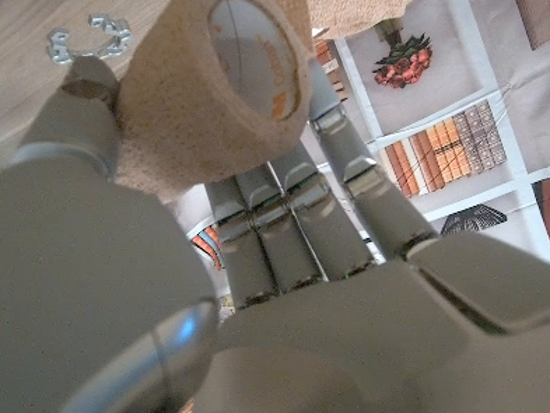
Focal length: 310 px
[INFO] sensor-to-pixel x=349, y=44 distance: 56.1 cm
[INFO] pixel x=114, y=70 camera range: 29.1 cm
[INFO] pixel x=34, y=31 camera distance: 18.8 cm
